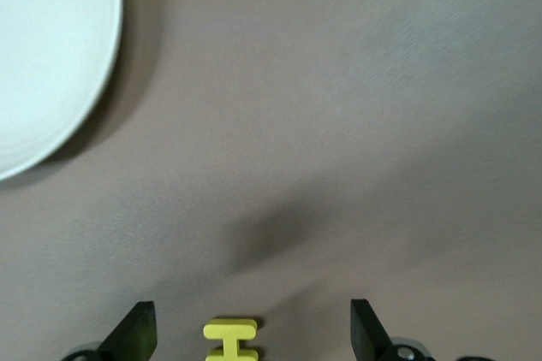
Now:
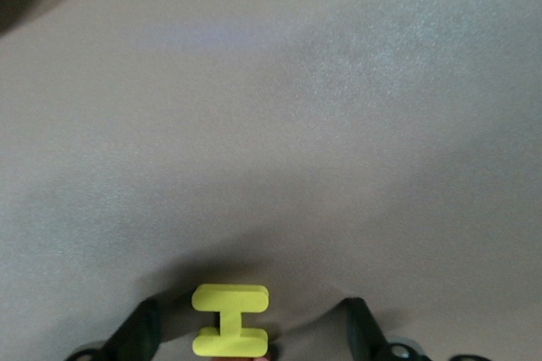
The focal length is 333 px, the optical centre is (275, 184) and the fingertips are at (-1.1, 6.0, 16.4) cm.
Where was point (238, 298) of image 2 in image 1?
[235, 329]
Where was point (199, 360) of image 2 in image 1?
out of view
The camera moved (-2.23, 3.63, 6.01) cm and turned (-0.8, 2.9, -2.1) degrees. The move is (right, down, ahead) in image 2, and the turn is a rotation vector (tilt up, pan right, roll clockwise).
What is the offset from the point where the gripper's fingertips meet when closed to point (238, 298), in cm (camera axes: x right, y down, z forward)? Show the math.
In image 1: (235, 329)
Lens distortion: small
With the camera's turn undone = (235, 329) rotated by (0.8, -2.9, 2.1) degrees = (213, 323)
Disparity in x = 213 - 238 = -25 px
Pixels from centre = 213 - 275 = -62 px
Depth = (focal length * move right - pixels from centre * move ahead) / disparity = (333 * (-2.23) - (-62) * 6.01) / (-25) = (-742.59 - (-372.62)) / (-25) = -369.97 / (-25) = 14.8 cm
Right of the camera = (x - centre x) * depth / focal length = (238 - 275) * 14.8 / 333 = -1.6 cm
Down from the camera = (y - centre y) * depth / focal length = (298 - 184) * 14.8 / 333 = 5.1 cm
Offset = (right, down, depth) - fingertips = (-1.6, 5.1, 14.8) - (-1.1, 6.0, 16.4) = (-0.5, -0.9, -1.6) cm
Is that point where the fingertips would close? maybe
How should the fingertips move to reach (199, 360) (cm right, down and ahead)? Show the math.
In image 1: out of view, so can't triangulate
Depth ≈ 15.0 cm
Right of the camera = (x - centre x) * depth / focal length = (199 - 275) * 15.0 / 333 = -3.4 cm
Down from the camera = (y - centre y) * depth / focal length = (360 - 184) * 15.0 / 333 = 7.9 cm
Offset = (right, down, depth) - fingertips = (-3.4, 7.9, 15.0) - (-1.1, 6.0, 16.4) = (-2.3, 1.9, -1.4) cm
Is that point where the fingertips would close? no
